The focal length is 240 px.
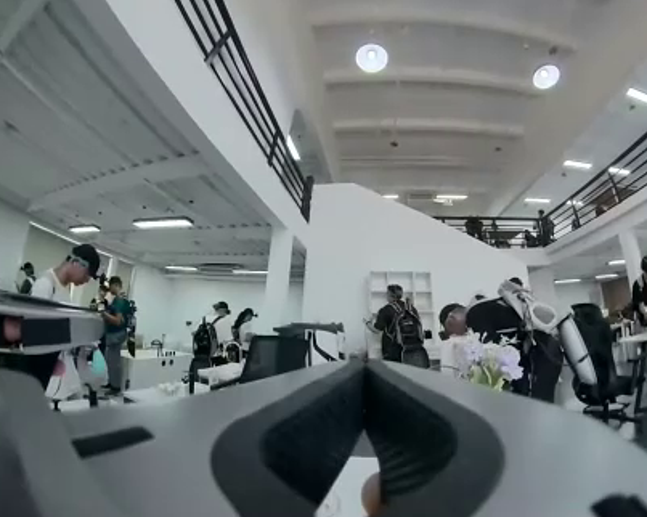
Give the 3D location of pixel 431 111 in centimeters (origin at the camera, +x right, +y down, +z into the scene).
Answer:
(283.3, -403.2, 549.6)

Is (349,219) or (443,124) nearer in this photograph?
(349,219)

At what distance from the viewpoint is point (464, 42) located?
3.464 metres

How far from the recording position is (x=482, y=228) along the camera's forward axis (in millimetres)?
5803

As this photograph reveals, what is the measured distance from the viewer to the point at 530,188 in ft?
20.237

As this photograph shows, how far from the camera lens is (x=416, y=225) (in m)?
4.199

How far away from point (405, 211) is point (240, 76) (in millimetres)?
3442

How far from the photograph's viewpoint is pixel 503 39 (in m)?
3.065

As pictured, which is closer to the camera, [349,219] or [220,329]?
[220,329]

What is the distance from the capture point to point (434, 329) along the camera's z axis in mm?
3537

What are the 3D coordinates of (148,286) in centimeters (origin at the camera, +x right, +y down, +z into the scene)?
(-527.8, 88.7, 672.4)

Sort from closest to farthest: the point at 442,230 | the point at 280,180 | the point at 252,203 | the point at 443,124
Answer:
the point at 252,203, the point at 280,180, the point at 442,230, the point at 443,124

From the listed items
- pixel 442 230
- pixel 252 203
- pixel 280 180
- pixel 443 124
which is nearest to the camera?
pixel 252 203

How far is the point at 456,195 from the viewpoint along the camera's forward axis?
347.06 inches

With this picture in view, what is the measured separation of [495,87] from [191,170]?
6809 millimetres

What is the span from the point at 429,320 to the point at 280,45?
5.149m

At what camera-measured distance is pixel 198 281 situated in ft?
23.778

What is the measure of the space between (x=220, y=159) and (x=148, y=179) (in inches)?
48.67

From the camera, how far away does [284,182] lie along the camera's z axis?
395.3cm

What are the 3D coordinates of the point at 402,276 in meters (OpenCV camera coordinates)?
(1.315, 0.324, 3.933)

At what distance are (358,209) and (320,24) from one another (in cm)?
395.0

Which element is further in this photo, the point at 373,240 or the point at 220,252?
the point at 220,252

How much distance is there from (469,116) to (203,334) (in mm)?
7858
